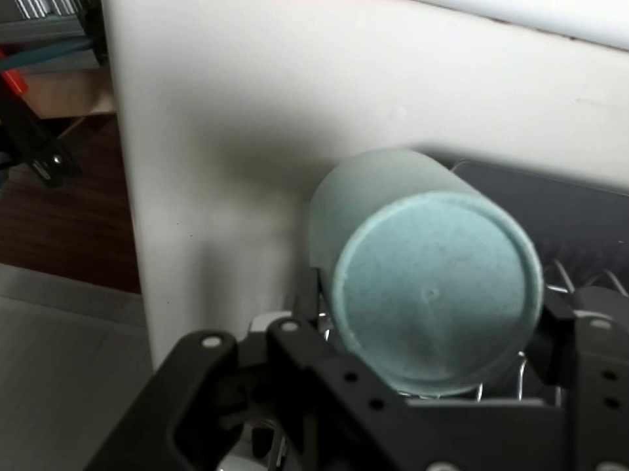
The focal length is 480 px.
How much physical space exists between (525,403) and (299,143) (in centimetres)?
25.6

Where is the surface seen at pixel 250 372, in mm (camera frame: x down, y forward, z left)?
(33, 114, 15)

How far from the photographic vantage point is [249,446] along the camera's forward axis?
63.0 centimetres

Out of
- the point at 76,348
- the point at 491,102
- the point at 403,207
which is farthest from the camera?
the point at 76,348

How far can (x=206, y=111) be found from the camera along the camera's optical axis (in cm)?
32.0

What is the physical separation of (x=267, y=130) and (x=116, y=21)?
0.11m

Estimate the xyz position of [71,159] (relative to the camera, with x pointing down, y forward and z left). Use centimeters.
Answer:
(-6.2, 39.8, 19.7)

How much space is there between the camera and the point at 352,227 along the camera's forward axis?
0.14m

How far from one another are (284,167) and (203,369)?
0.25 metres

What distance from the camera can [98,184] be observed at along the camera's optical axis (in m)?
1.61

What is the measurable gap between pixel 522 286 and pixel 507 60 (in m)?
0.18

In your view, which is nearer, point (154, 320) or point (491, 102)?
point (491, 102)

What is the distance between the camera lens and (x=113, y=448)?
8.3 cm

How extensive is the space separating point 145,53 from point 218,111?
54mm

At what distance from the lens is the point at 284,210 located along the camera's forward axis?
36.9 cm

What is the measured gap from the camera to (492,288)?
13.1 cm

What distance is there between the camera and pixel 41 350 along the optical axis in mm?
1775

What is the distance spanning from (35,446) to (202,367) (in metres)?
1.81

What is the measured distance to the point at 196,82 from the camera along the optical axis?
0.31 meters

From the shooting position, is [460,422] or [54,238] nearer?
[460,422]

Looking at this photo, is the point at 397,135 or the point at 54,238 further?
the point at 54,238

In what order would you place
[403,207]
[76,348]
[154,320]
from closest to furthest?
1. [403,207]
2. [154,320]
3. [76,348]

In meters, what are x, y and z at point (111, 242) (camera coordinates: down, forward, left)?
(0.026, 1.795, 0.749)
